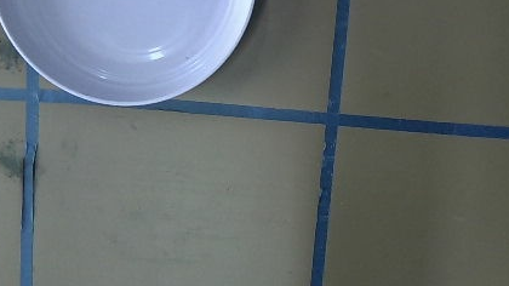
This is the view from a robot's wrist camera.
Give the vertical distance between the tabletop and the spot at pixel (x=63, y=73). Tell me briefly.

Measured up from the tabletop, the spot at pixel (x=63, y=73) is at 1.9 cm.

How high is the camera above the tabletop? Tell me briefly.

The camera is 44.7 cm above the tabletop.

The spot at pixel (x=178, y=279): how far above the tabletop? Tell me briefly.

Relative to the tabletop, the height of the spot at pixel (x=178, y=279) is 0.0 cm.

